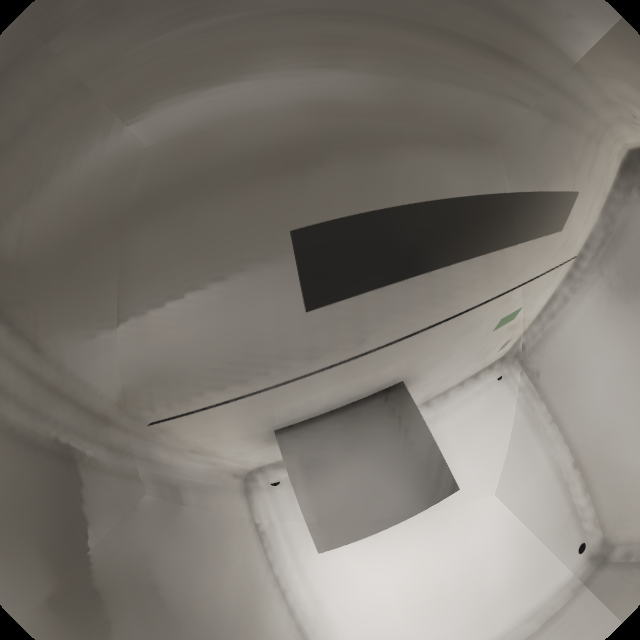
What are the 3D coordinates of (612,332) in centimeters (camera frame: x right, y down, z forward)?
(35.6, 1.5, 16.7)

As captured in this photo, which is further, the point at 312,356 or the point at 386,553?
the point at 386,553

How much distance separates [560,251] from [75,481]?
0.37 metres

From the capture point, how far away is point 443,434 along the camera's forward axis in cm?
32.8

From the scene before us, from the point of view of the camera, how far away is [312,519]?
0.496ft

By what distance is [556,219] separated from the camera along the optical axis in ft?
0.37

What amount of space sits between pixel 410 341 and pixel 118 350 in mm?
155

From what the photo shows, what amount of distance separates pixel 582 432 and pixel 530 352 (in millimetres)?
167

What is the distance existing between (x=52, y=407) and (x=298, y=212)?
0.447 feet

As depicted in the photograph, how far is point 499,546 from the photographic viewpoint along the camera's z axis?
0.20 metres

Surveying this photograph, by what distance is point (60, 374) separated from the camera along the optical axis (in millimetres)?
69

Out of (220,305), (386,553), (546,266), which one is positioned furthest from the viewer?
(386,553)

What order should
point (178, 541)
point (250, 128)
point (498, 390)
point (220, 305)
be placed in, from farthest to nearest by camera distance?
point (498, 390) → point (178, 541) → point (220, 305) → point (250, 128)

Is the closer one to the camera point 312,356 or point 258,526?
point 312,356

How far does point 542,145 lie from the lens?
0.216ft

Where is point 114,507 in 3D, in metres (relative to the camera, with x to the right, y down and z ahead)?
(-0.113, 0.103, 0.083)

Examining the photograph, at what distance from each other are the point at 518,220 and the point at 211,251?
14.3 centimetres

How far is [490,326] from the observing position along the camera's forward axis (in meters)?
0.21

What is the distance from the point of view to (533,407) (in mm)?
317

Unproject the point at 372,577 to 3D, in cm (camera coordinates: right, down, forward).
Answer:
(6.9, 33.8, 21.3)

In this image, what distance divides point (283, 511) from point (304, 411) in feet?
0.72

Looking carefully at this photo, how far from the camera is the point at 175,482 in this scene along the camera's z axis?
154 millimetres

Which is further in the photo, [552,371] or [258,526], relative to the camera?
[552,371]
